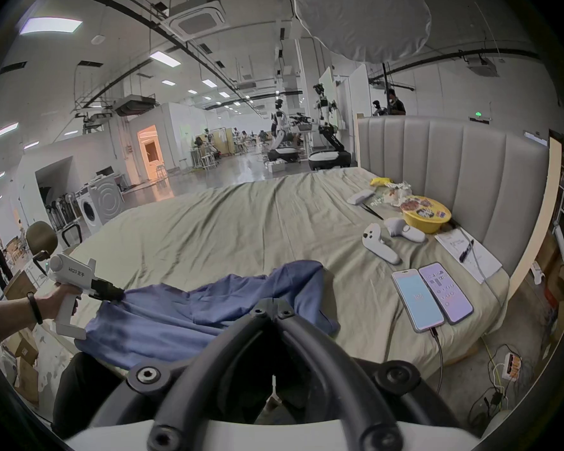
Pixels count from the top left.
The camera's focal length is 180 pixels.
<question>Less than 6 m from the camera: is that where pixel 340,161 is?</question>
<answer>Yes</answer>
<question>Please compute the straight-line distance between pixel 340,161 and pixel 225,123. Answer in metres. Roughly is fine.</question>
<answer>~5.9 m</answer>
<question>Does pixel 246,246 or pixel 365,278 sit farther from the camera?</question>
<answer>Pixel 246,246</answer>
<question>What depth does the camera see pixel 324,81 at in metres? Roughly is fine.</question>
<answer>~3.3 m</answer>
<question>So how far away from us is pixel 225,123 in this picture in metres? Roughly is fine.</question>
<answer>~6.5 m</answer>
